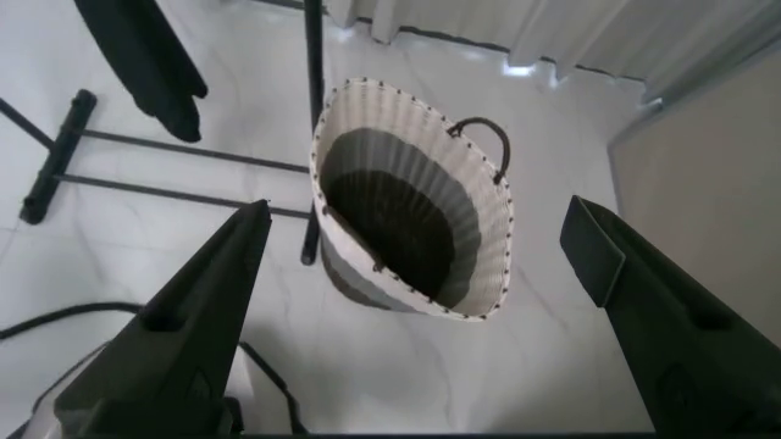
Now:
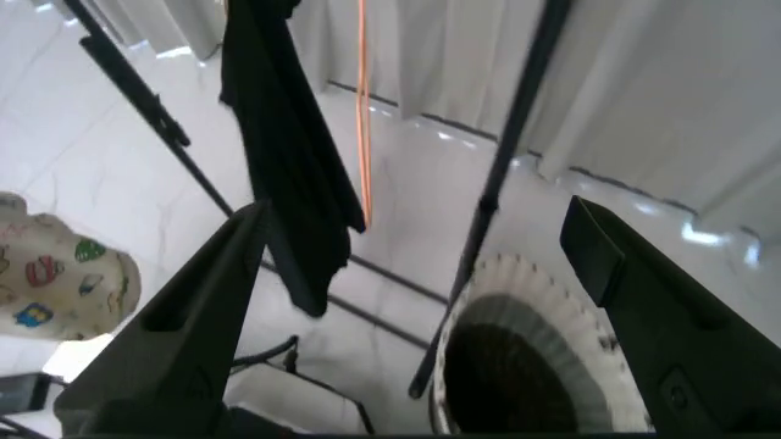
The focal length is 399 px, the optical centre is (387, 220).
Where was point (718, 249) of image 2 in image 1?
[528, 78]
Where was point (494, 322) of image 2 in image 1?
[362, 166]
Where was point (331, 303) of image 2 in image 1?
[200, 201]
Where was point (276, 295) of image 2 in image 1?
[129, 213]
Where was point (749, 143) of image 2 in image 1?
out of view
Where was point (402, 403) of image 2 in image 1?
[297, 272]
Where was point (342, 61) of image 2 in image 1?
out of view
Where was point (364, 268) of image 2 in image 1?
[225, 161]
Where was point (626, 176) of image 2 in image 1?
[448, 26]
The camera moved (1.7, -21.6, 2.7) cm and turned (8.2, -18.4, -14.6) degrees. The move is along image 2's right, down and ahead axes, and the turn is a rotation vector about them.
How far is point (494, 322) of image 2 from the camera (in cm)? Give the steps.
In image 1: (362, 166)
Lens distortion: small
Corrected for the turn = (362, 166) rotated by (-8.2, 18.4, 14.6) degrees = (499, 234)
Parallax in y = 234 − 322 = -88 px
Pixels from centre = 234 − 220 = 14 px
Depth = (focal length × move down − pixels from centre × move ahead) ÷ parallax = (399 × (-21.6) − 14 × 2.7) ÷ (-88) = (-8618.4 − 37.8) ÷ (-88) = -8656.2 ÷ (-88) = 98.4 cm
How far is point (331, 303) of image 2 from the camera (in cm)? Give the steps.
In image 1: (200, 201)
Lens distortion: small
Corrected for the turn = (200, 201) rotated by (-8.2, 18.4, 14.6) degrees = (342, 230)
Parallax in y = 230 − 303 = -73 px
Pixels from centre = 230 − 220 = 10 px
Depth = (focal length × move down − pixels from centre × move ahead) ÷ parallax = (399 × (-21.6) − 10 × 2.7) ÷ (-73) = (-8618.4 − 27) ÷ (-73) = -8645.4 ÷ (-73) = 118.4 cm
